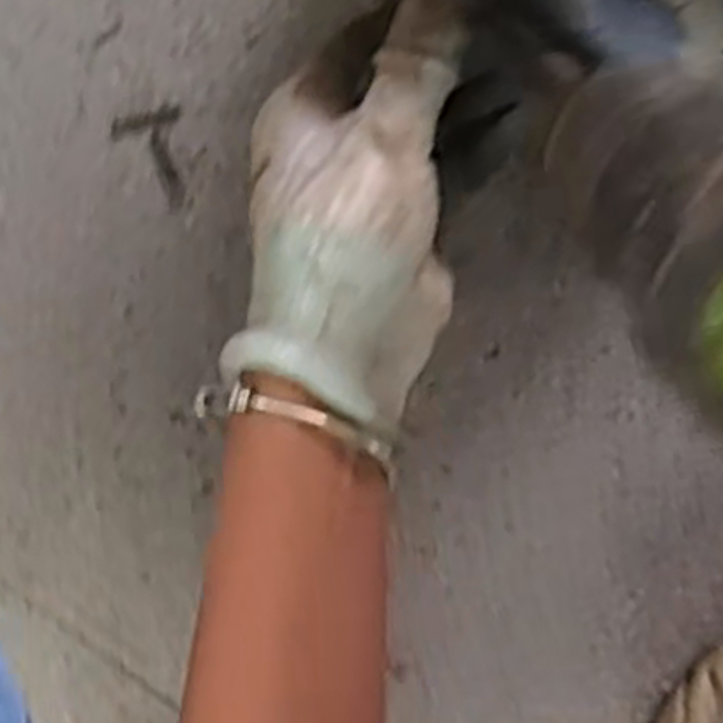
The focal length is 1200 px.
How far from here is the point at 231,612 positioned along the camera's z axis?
0.300 metres

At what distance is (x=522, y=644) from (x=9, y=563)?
0.215m

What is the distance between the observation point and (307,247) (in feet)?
1.003

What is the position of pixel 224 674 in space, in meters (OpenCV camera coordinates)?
(-0.033, 0.074, 0.297)

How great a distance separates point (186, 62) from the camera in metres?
0.448

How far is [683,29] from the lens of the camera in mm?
295

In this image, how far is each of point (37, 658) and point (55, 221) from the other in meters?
0.182

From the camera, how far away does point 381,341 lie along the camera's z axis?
1.036 ft

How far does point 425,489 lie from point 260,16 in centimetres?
20.3

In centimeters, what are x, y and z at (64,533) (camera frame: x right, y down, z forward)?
(-12.1, 6.9, 49.0)

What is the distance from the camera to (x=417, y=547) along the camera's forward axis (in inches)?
20.23

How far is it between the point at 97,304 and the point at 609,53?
242 millimetres

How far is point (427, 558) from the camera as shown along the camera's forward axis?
20.32 inches

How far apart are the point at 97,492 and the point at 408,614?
5.42 inches

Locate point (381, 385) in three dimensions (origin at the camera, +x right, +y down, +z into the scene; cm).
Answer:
(0.5, 0.6, 32.0)

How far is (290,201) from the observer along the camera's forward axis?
1.020 ft

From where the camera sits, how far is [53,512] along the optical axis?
1.597 ft
